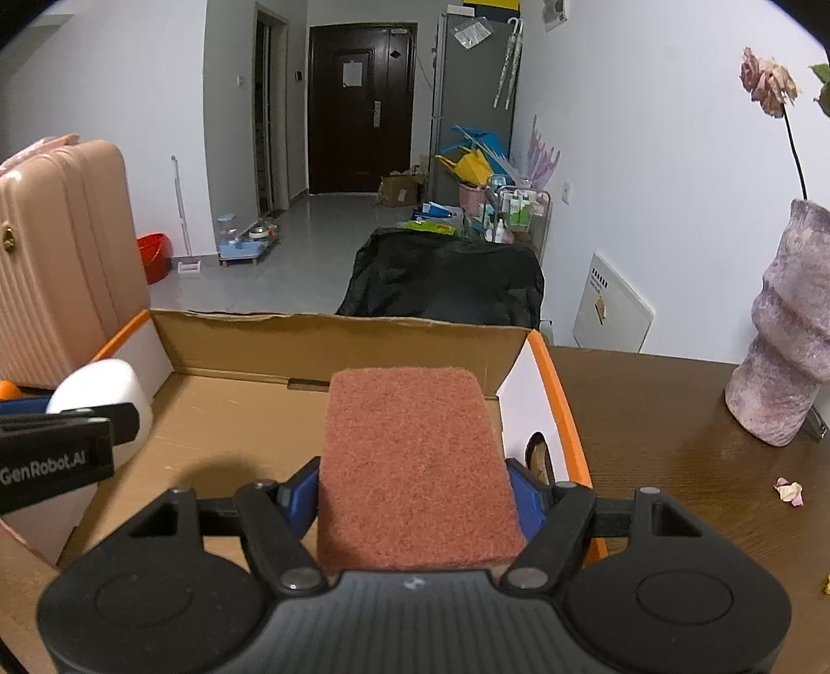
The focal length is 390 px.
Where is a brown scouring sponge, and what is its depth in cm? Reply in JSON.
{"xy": [416, 490], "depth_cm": 11.8}
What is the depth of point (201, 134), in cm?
179.4
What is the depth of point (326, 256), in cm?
258.4
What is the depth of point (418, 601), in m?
0.051
